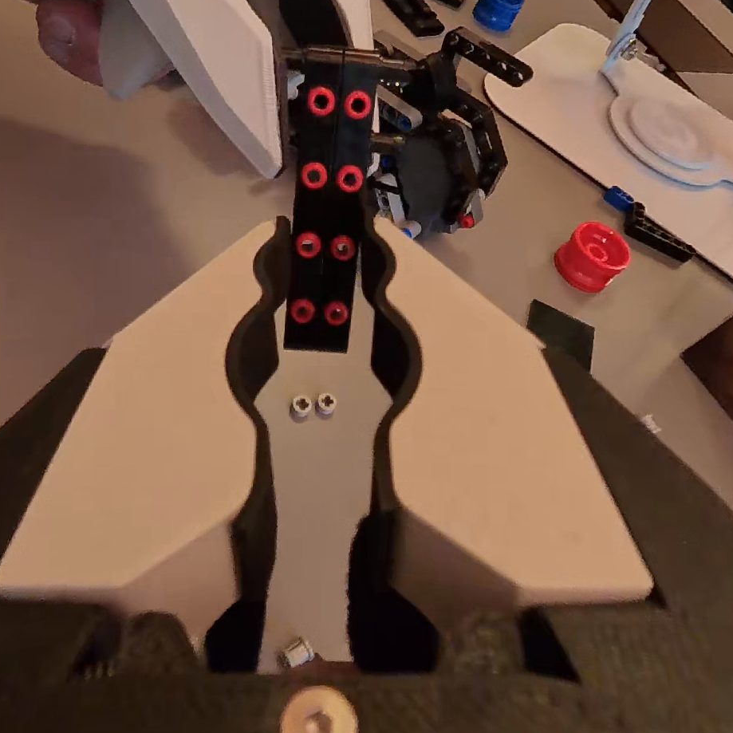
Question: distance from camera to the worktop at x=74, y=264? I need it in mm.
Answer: 241 millimeters

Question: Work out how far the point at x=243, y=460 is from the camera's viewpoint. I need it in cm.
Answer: 7.8 centimeters

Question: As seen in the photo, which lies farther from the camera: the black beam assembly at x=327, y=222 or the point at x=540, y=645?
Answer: the black beam assembly at x=327, y=222

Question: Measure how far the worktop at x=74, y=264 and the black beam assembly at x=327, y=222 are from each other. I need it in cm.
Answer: 14.6 centimeters

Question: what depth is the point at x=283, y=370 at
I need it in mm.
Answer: 251 millimeters

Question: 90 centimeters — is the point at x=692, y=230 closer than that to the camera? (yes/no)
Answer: yes

